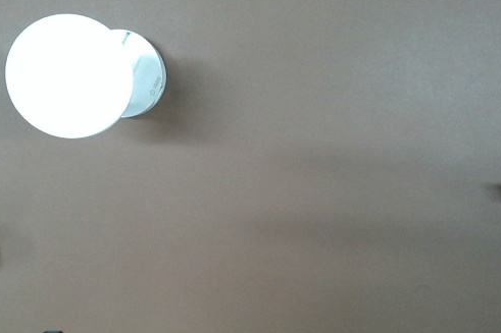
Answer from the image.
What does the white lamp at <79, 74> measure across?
about 4.4 in

